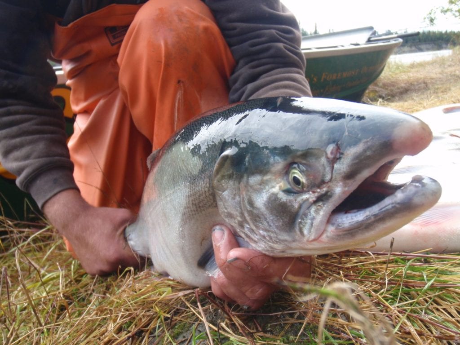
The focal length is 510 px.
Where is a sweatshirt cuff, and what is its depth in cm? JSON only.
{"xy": [51, 184], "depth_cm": 99.2}
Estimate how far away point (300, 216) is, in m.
0.568
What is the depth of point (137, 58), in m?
0.970
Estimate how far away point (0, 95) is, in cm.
99.7
